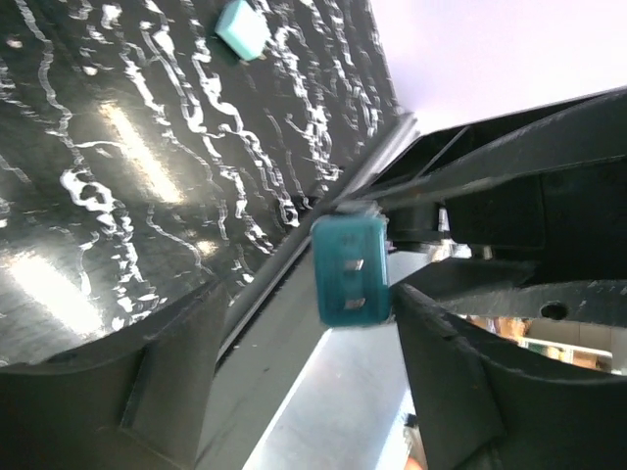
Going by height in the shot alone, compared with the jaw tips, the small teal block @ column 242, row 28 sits higher.
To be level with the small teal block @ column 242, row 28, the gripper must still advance 34cm.
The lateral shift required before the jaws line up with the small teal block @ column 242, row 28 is 8cm to the left.
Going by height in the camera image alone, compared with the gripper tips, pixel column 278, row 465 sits lower.
